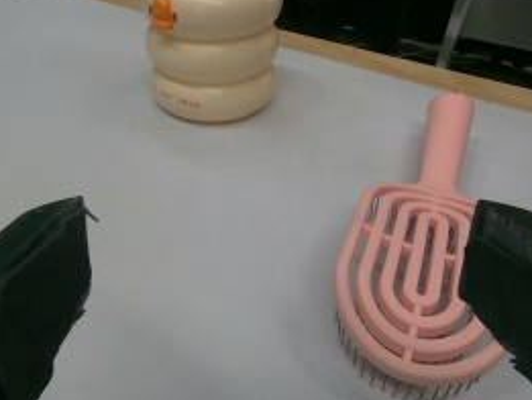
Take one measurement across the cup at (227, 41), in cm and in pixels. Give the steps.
True size ≈ 9.7 cm
Endpoints: (145, 41), (278, 41)
Size in pixels = 278 - 145 = 133 px
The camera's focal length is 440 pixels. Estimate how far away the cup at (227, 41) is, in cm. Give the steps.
Depth = focal length · true size / size in pixels = 440 · 9.7 / 133 = 32.1 cm
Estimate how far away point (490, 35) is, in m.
1.488
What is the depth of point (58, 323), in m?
0.077
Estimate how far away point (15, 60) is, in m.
0.439
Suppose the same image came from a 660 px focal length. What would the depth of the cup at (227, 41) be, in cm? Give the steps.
Depth = focal length · true size / size in pixels = 660 · 9.7 / 133 = 48.1 cm
